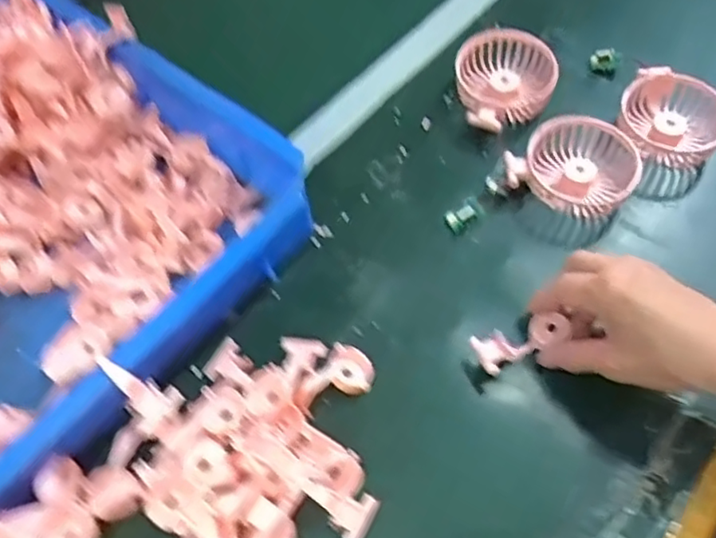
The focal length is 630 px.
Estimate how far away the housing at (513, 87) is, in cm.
57.6
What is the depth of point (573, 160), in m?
0.512
